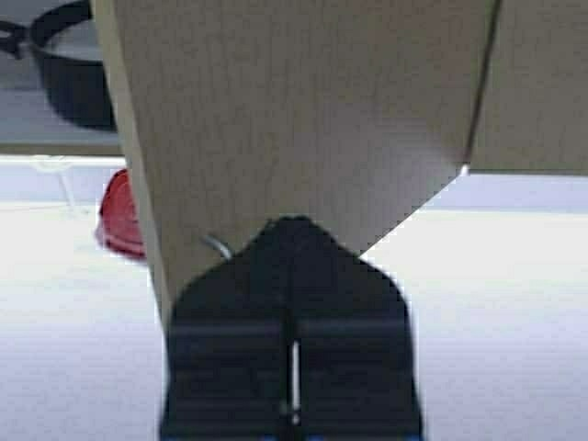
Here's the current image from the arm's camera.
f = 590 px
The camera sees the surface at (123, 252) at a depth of 38.4in.
